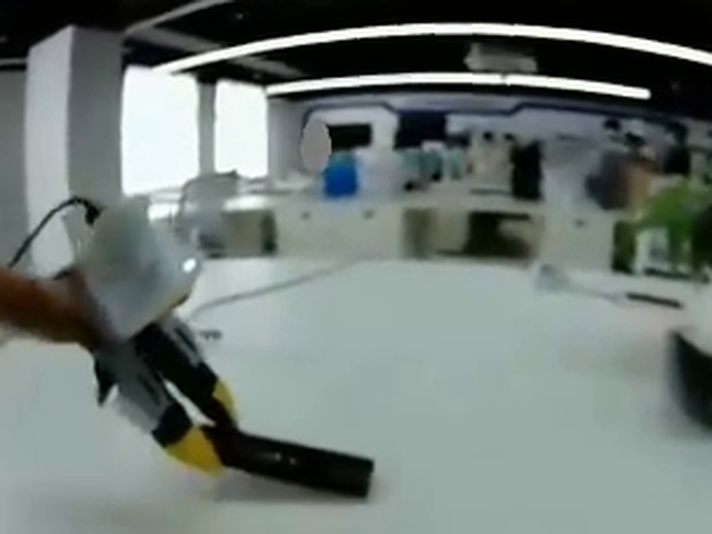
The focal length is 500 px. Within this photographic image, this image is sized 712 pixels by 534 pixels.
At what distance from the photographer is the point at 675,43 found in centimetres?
397.1

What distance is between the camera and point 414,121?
5.41m

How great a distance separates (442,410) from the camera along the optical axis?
1.535 feet

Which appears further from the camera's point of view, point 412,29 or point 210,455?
point 412,29

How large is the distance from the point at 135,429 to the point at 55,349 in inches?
15.81

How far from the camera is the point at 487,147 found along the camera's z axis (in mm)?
4972

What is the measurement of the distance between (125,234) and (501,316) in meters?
0.61

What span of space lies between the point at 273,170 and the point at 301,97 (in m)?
0.92

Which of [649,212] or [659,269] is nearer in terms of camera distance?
[649,212]

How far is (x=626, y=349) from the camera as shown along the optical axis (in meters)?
0.59

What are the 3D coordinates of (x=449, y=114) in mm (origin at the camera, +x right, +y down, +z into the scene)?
(955, -1718, 5287)

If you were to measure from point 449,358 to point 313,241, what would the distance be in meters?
2.48

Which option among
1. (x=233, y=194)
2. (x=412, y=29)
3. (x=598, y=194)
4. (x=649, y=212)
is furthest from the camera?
(x=412, y=29)

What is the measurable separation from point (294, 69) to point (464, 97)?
6.509 ft

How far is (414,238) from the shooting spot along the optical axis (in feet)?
10.49

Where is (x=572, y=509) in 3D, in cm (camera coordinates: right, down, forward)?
(15.2, 17.3, 30.2)

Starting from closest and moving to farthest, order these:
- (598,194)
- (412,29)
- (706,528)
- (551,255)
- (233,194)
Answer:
1. (706,528)
2. (551,255)
3. (598,194)
4. (233,194)
5. (412,29)

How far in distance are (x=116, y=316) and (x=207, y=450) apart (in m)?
0.12

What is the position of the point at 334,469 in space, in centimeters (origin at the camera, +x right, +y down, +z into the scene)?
(-2.0, 14.7, 34.7)

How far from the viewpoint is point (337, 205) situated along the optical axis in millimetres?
3012

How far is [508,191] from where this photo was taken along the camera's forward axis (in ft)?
12.73

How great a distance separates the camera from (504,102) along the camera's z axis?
200.64 inches

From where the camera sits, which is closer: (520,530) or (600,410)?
(520,530)
